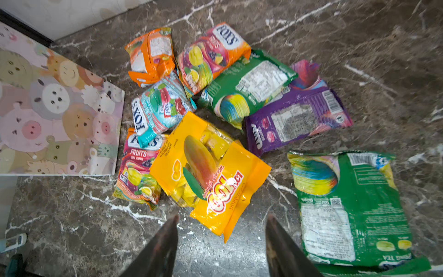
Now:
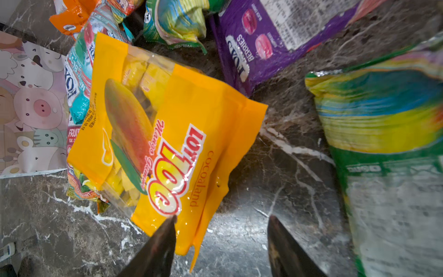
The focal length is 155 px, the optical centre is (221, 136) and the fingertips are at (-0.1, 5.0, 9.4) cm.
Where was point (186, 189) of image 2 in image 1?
[230, 200]
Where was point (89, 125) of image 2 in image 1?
[164, 154]
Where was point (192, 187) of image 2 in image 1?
[232, 199]
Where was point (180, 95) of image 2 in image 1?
[234, 156]
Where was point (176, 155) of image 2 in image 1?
[227, 182]
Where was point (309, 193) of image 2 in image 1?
[284, 209]
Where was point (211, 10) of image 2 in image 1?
[249, 115]
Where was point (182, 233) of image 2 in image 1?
[222, 223]
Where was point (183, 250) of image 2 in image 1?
[219, 233]
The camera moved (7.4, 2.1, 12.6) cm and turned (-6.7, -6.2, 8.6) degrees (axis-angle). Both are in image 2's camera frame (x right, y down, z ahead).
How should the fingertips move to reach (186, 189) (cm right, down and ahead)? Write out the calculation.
Match in image 1: (230, 200)
Lens distortion: small
Without the rotation = (230, 200) rotated by (6.7, 6.2, -8.6) degrees = (254, 177)
Shift in x = 254 − 186 = 68 px
Pixels from centre = 254 − 221 = 33 px
Depth = (focal length × move right − pixels from centre × move ahead) ÷ shift = (155 × 7.4 − 33 × 12.6) ÷ 68 = (1147 − 415.8) ÷ 68 = 731.2 ÷ 68 = 10.8 cm
Right of the camera ≈ -2.4 cm
Down from the camera ≈ 3.4 cm
Offset = (right, down, depth) − fingertips = (-2.4, 3.4, 10.8) − (-0.1, 5.0, 9.4) = (-2.3, -1.6, 1.4) cm
Between the fingers? no
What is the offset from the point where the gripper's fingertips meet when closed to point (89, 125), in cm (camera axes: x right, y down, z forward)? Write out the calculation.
Match in image 1: (164, 154)
Lens distortion: small
Without the rotation = (164, 154) rotated by (6.7, 6.2, -8.6) degrees = (185, 142)
Shift in x = 185 − 89 = 96 px
Pixels from centre = 185 − 221 = -36 px
Depth = (focal length × move right − pixels from centre × move ahead) ÷ shift = (155 × 7.4 − (-36) × 12.6) ÷ 96 = (1147 − (-453.6)) ÷ 96 = 1600.6 ÷ 96 = 16.7 cm
Right of the camera = (x − centre x) × depth ÷ focal length = (89 − 221) × 16.7 ÷ 155 = -14.2 cm
Down from the camera = (y − centre y) × depth ÷ focal length = (125 − 136) × 16.7 ÷ 155 = -1.2 cm
Offset = (right, down, depth) − fingertips = (-14.2, -1.2, 16.7) − (-0.1, 5.0, 9.4) = (-14.1, -6.2, 7.3) cm
Between the fingers? no
